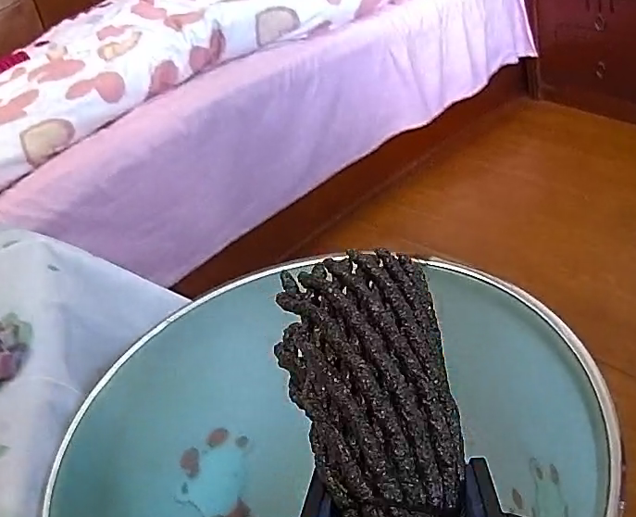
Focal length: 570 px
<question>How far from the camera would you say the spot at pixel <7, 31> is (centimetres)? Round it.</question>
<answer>290 cm</answer>
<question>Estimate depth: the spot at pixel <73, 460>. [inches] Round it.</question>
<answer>9 in</answer>
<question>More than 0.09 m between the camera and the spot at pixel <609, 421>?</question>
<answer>yes</answer>
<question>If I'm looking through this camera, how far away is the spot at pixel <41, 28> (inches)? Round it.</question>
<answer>119 in</answer>
